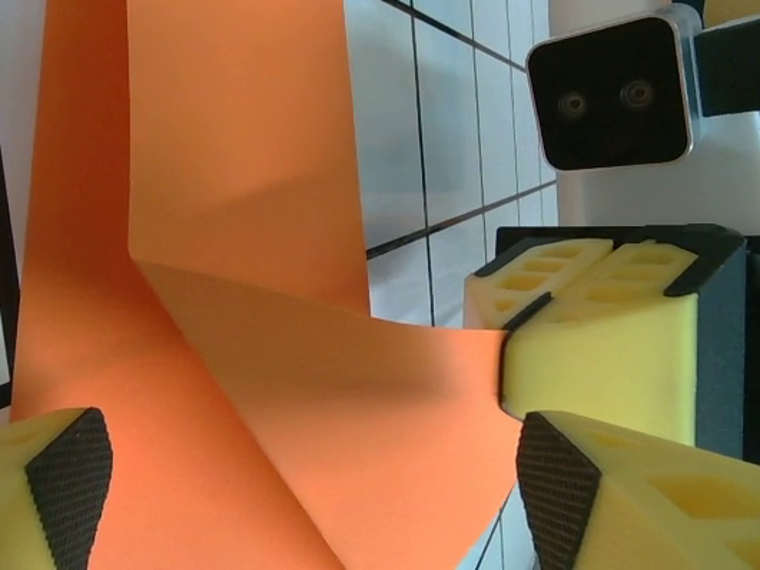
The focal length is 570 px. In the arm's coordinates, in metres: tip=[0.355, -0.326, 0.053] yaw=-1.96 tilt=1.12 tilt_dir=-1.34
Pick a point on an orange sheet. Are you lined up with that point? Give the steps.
Orange sheet: at (334, 437)
Where the gripper would land if lowered vertically: (313, 436)
Gap right in the picture ~ 0.004 m
Gap up in the picture ~ -0.001 m
Picture right, in the arm's axes = (cos(yaw), sin(yaw)) = (cos(-1.96), sin(-1.96)) = (-0.379, -0.925)
Picture up, in the arm's axes = (-sin(yaw), cos(yaw)) = (0.925, -0.379)
Move = gap right * picture right + gap up * picture up = 0.004 * (-0.379, -0.925) + (-0.001) * (0.925, -0.379) = (-0.002, -0.003) m
New position = tip + move = (0.355, -0.326) + (-0.002, -0.003) = (0.353, -0.329) m
Distance to move = sqrt((-0.002)**2 + (-0.003)**2) = 0.004 m
Lined up (within 0.02 m)? 0.004 < 0.02, so yes
